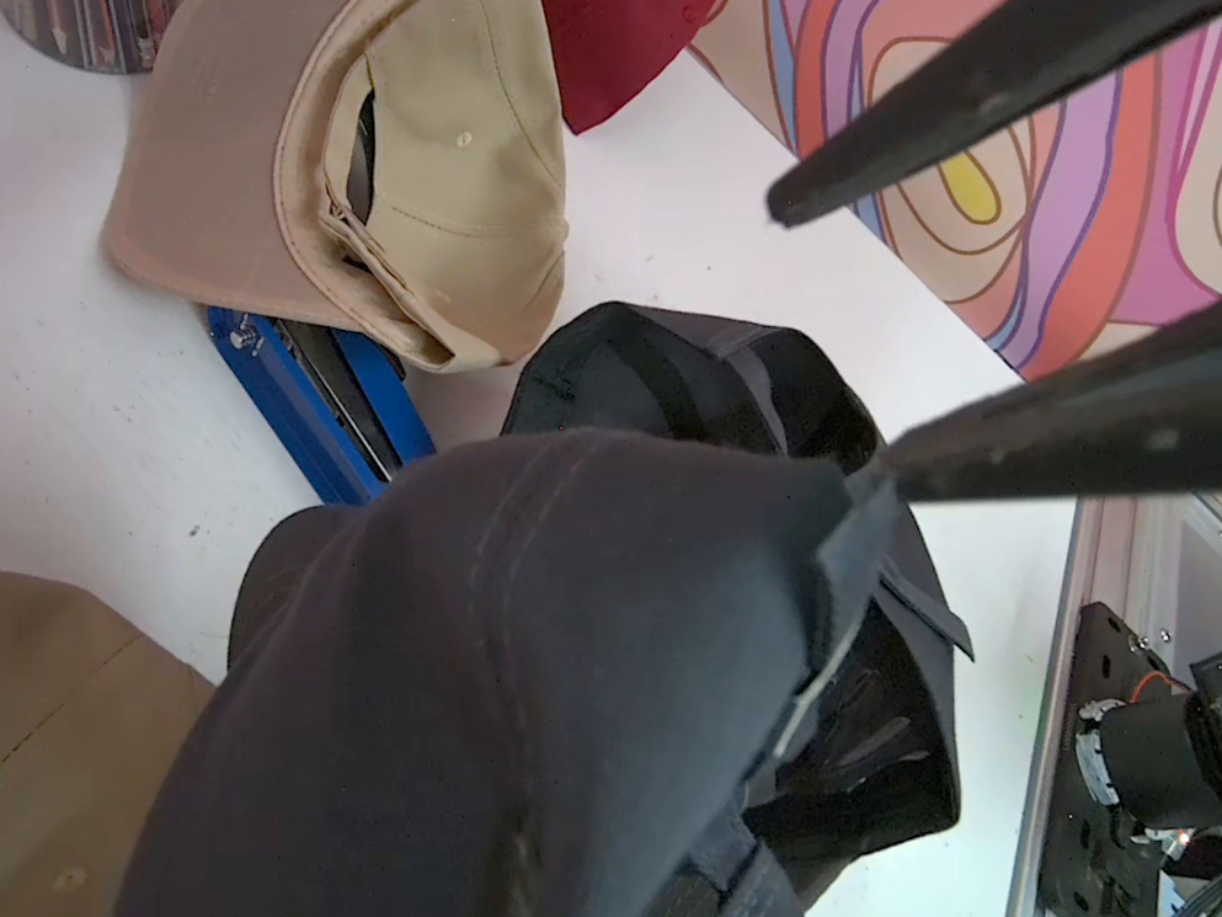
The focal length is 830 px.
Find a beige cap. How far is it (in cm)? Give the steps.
Pixel: (315, 25)
Edges: (161, 50), (562, 165)
Size in the image = √((562 - 161)² + (165 - 50)²) = 417 px
Actual size ≈ 20.1 cm
Distance = focal length × actual size / size in the image = 830 × 20.1 / 417 = 40.0 cm
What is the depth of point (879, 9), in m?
0.61
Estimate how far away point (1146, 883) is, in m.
0.44
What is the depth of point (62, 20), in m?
0.38
